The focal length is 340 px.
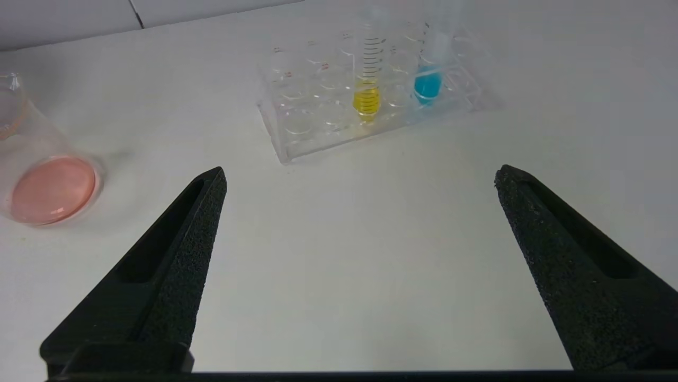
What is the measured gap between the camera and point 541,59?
47.3cm

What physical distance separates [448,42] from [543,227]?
287 mm

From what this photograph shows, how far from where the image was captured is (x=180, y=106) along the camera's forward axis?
1.245ft

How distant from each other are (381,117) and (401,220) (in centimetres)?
12.7

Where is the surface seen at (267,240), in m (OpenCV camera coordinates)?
(-0.063, 0.047, 0.313)

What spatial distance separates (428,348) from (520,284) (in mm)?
109

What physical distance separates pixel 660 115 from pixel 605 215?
0.662 feet

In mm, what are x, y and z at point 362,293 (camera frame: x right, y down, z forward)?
(23, 91, 296)

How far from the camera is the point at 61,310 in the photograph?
270mm

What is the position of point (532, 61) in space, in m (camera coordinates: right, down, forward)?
(0.272, -0.175, 0.468)

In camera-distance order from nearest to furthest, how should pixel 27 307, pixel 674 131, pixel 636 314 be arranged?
pixel 636 314 < pixel 27 307 < pixel 674 131

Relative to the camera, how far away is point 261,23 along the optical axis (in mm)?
459

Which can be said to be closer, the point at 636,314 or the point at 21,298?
the point at 636,314

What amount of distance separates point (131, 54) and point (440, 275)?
0.433 m

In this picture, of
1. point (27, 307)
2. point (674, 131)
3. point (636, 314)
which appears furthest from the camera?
point (674, 131)

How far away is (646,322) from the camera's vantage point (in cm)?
6.4

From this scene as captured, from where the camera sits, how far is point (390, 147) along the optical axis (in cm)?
37.5

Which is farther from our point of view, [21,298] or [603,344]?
[21,298]

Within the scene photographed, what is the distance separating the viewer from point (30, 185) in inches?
12.51

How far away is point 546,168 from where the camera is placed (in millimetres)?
380

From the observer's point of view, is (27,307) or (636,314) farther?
(27,307)

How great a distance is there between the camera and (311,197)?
338mm

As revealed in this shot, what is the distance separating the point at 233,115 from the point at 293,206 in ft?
0.430
